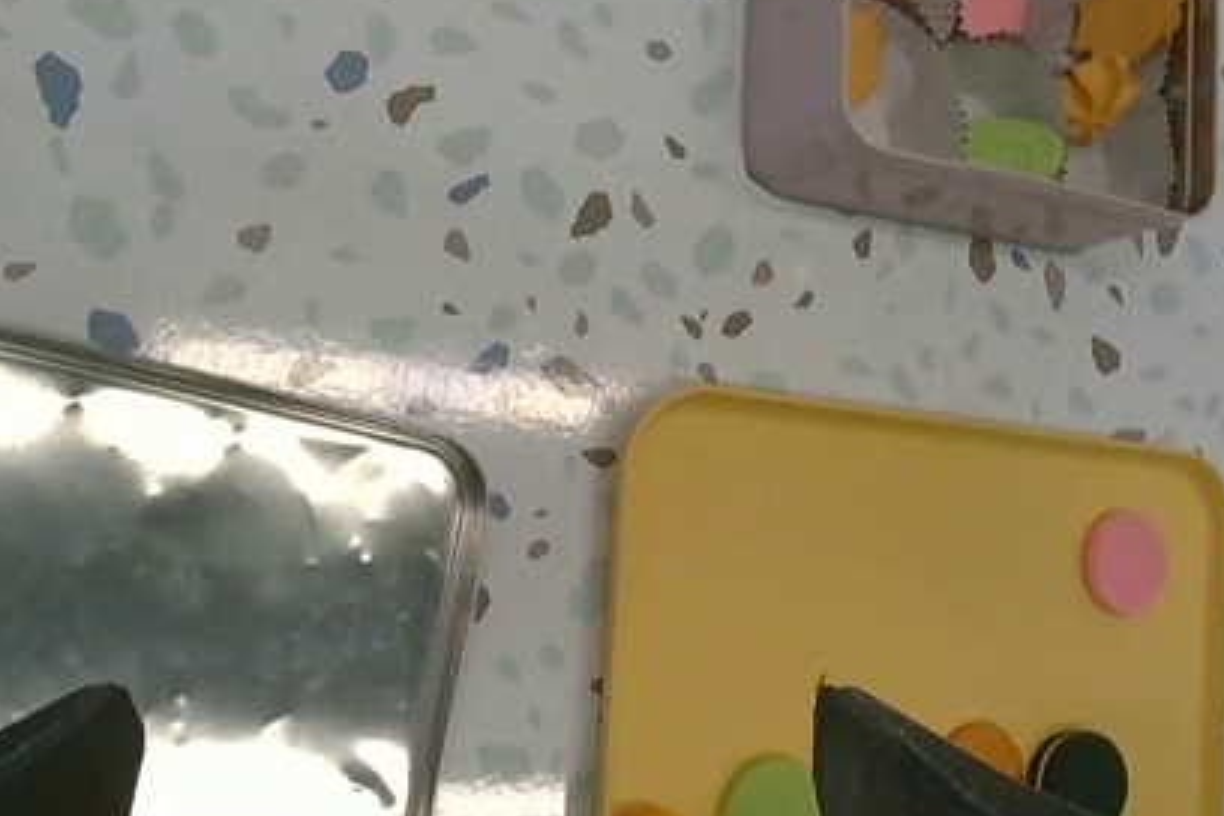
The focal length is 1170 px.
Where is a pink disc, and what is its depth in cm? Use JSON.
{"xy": [1126, 553], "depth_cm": 49.5}
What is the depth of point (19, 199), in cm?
33.9
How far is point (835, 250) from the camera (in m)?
0.45
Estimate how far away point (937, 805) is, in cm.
10.4
